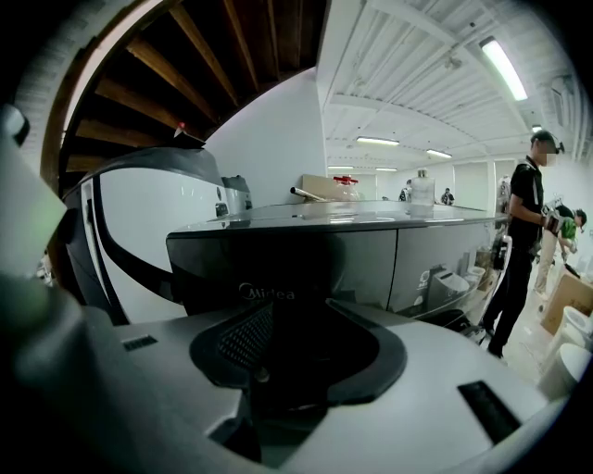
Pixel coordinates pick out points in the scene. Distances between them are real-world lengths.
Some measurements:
| the spot at pixel 221,137 to the spot at pixel 246,166 dist | 0.43 meters |
| the spot at pixel 330,114-the spot at pixel 334,156 closer to camera | the spot at pixel 330,114 |
| camera distance difference the spot at pixel 330,136 vs the spot at pixel 309,118 | 2.12 meters |
| depth reading for the spot at pixel 221,137 | 1.23 meters |
| camera range to the spot at pixel 238,158 | 1.32 meters |
| the spot at pixel 246,166 z distance from camera | 1.36 meters |
